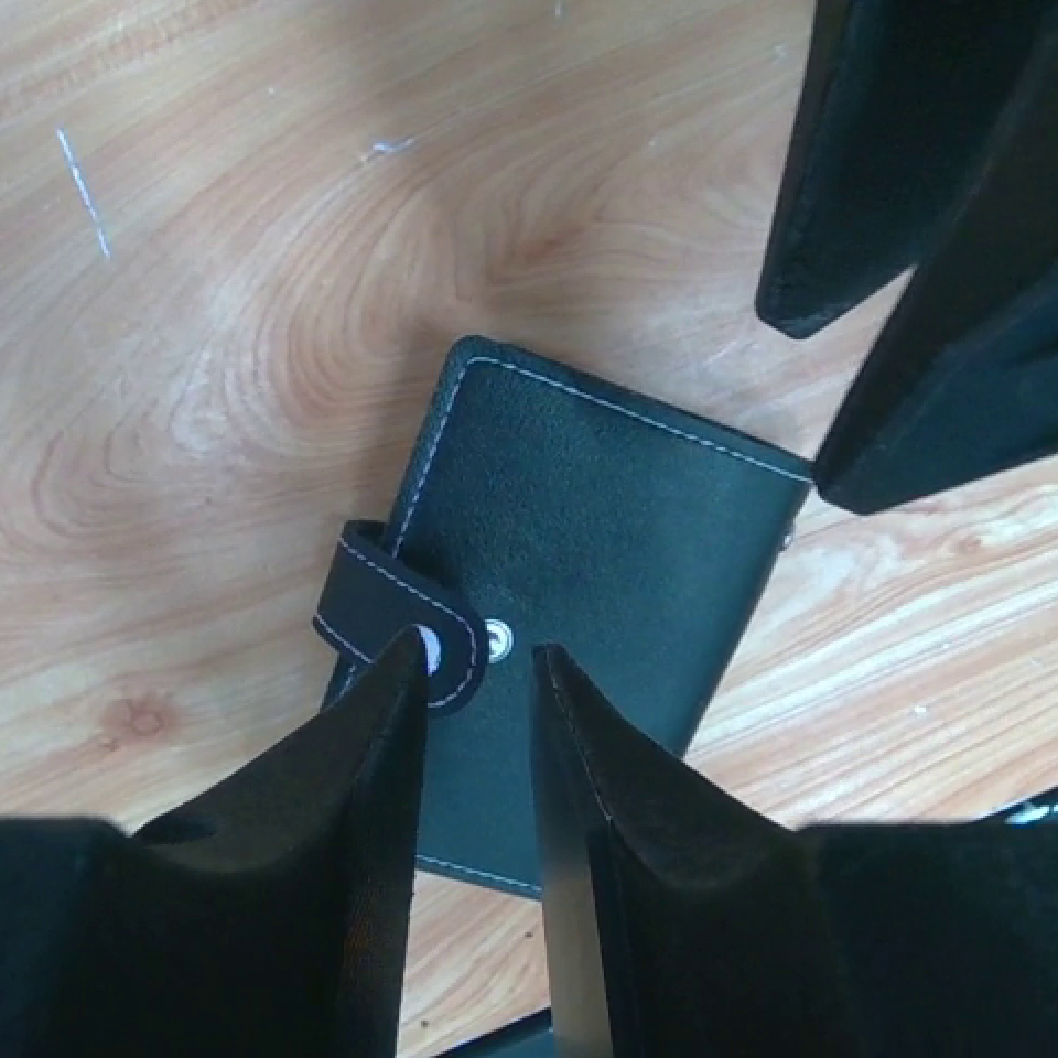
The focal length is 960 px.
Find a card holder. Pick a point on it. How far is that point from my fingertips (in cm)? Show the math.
Where the fingertips would meet: pixel (477, 657), depth ≈ 14.9 cm
Card holder: pixel (591, 519), depth ≈ 17.8 cm
Ahead = object depth − fingertip depth = 17.8 − 14.9 = 2.9 cm
Right of the fingertips ≈ 2.1 cm
Down from the fingertips ≈ -2.2 cm
Straight-line distance = √(ahead² + right² + down²) = √(2.9² + 2.1² + (-2.2)²) = 4.2 cm
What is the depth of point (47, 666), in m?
0.195
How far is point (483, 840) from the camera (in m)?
0.193
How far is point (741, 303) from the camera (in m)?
0.191
